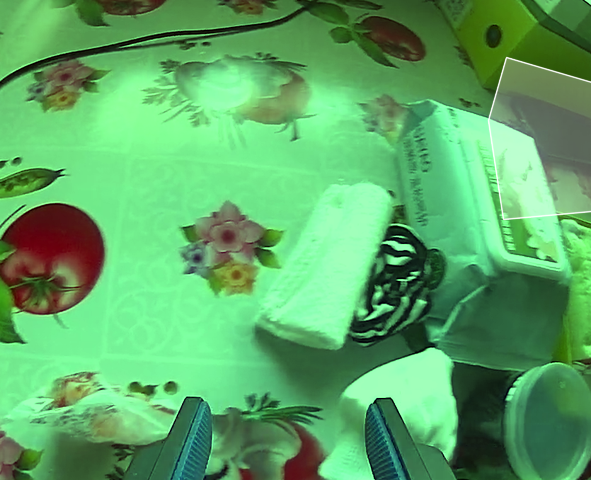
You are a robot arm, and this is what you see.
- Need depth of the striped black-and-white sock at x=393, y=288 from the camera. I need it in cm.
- 23.1cm
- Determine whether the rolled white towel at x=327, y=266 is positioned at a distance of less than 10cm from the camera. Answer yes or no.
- No
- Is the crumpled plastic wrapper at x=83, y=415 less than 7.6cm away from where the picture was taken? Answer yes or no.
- No
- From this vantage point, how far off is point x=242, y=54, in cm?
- 32.1cm
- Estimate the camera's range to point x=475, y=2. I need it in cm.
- 38.9cm
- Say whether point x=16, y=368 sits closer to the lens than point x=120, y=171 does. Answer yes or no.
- Yes
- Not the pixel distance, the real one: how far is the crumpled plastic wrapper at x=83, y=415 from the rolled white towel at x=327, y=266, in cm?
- 14.0cm
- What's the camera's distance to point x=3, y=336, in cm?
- 19.3cm
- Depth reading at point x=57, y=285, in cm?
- 21.3cm
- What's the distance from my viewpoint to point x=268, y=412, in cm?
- 21.4cm
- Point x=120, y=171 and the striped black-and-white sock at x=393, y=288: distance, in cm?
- 17.6cm
